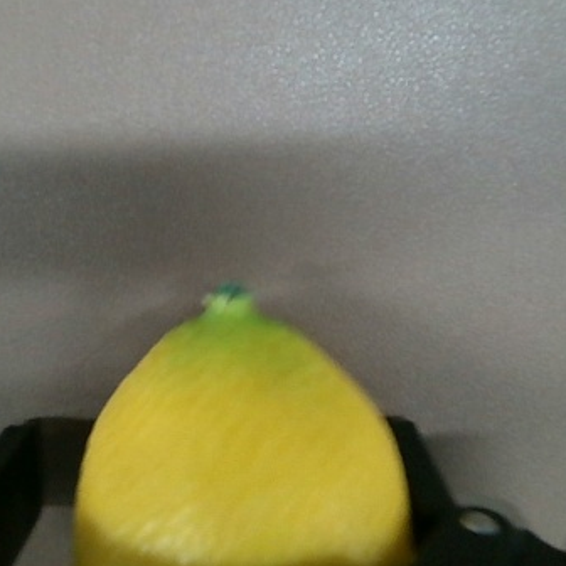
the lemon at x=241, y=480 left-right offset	right: 0.008 metres
